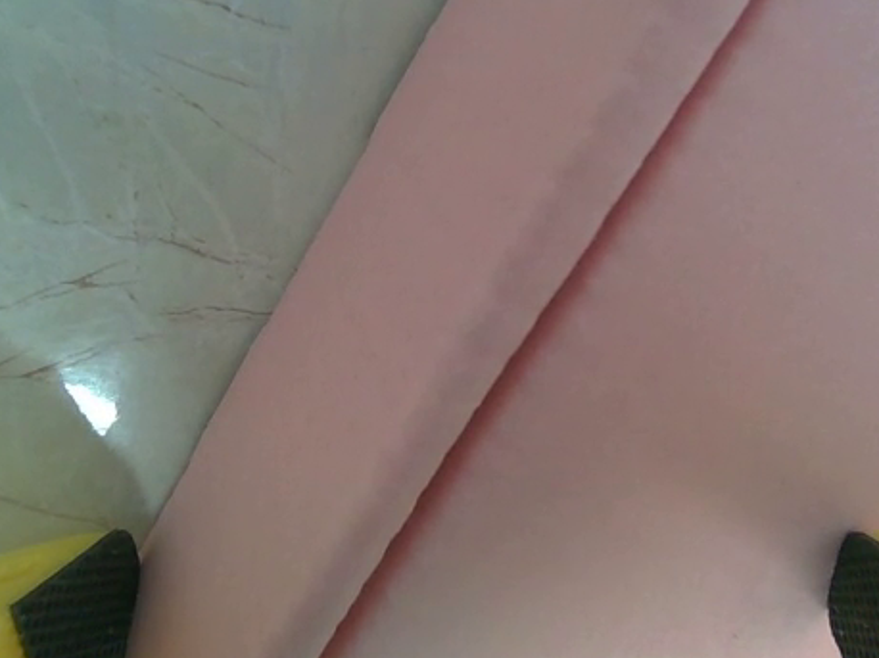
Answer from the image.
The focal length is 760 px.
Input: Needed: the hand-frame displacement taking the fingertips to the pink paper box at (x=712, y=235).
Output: Right by 0.022 metres, then up by 0.044 metres, then forward by 0.001 metres.
